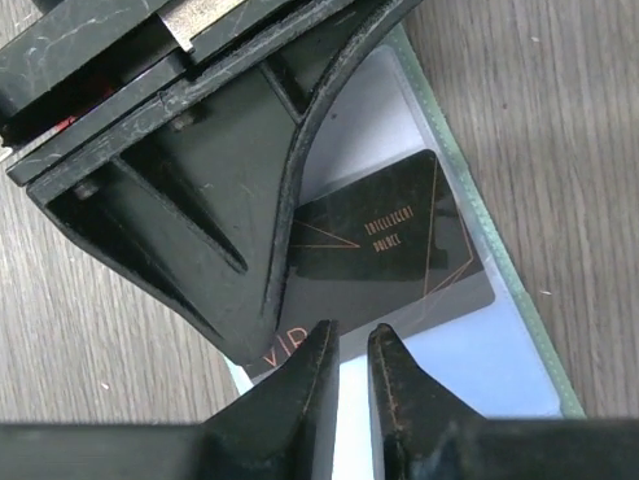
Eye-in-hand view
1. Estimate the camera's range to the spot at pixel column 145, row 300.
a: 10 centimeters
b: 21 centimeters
b
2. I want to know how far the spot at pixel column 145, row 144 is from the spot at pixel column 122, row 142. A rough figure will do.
1 centimeter.
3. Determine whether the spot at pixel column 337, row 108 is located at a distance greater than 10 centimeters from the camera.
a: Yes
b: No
a
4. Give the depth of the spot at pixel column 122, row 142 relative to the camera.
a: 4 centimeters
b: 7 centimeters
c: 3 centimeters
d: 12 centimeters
d
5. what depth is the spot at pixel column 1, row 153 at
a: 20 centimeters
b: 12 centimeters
b
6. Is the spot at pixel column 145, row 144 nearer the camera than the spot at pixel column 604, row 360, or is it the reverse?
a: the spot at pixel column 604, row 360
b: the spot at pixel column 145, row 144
b
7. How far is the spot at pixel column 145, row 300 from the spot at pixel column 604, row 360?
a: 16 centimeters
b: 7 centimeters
a
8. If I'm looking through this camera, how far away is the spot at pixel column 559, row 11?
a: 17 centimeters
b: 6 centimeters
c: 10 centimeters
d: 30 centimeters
a
